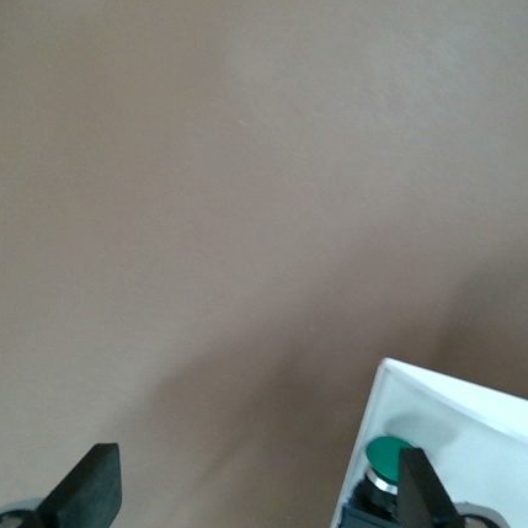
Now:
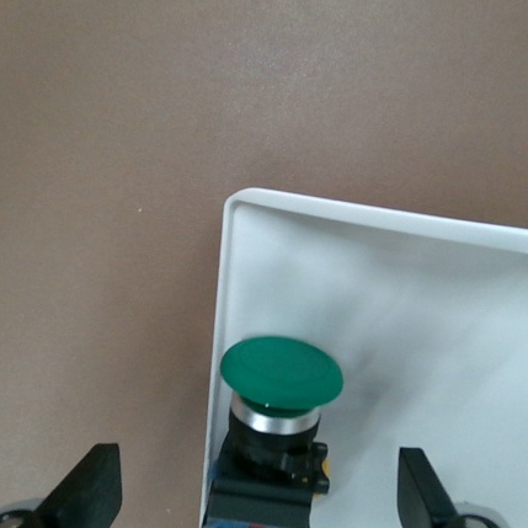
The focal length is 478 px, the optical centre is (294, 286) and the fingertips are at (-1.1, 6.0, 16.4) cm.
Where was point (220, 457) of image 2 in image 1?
[354, 496]
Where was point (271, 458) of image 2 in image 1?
[384, 504]
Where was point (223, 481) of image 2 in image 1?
[354, 510]
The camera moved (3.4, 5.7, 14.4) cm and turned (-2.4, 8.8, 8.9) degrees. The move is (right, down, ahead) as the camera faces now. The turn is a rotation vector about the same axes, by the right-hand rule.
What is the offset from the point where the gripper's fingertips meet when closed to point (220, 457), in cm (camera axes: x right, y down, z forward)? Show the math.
In image 1: (354, 496)
Lens distortion: small
Corrected for the turn = (354, 496) rotated by (2.4, -8.8, -8.9) degrees = (309, 464)
Disparity in x = 309 - 220 = 89 px
Pixels from centre = 309 - 294 = 15 px
Depth = (focal length * move right - pixels from centre * move ahead) / disparity = (478 * 3.4 - 15 * 14.4) / 89 = (1625.2 - 216) / 89 = 1409.2 / 89 = 15.8 cm
Right of the camera = (x - centre x) * depth / focal length = (220 - 294) * 15.8 / 478 = -2.4 cm
Down from the camera = (y - centre y) * depth / focal length = (457 - 286) * 15.8 / 478 = 5.7 cm
From the fingertips = (right, down, depth) - fingertips = (-2.4, 5.7, 15.8) - (-1.1, 6.0, 16.4) = (-1.3, -0.3, -0.6) cm
Between the fingers? yes
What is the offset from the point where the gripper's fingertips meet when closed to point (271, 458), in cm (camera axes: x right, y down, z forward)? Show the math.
In image 1: (384, 504)
Lens distortion: small
Corrected for the turn = (384, 504) rotated by (2.4, -8.8, -8.9) degrees = (339, 466)
Disparity in x = 339 - 271 = 68 px
Pixels from centre = 339 - 294 = 45 px
Depth = (focal length * move right - pixels from centre * move ahead) / disparity = (478 * 3.4 - 45 * 14.4) / 68 = (1625.2 - 648) / 68 = 977.2 / 68 = 14.4 cm
Right of the camera = (x - centre x) * depth / focal length = (271 - 294) * 14.4 / 478 = -0.7 cm
Down from the camera = (y - centre y) * depth / focal length = (458 - 286) * 14.4 / 478 = 5.2 cm
From the fingertips = (right, down, depth) - fingertips = (-0.7, 5.2, 14.4) - (-1.1, 6.0, 16.4) = (0.4, -0.8, -2.0) cm
Between the fingers? yes
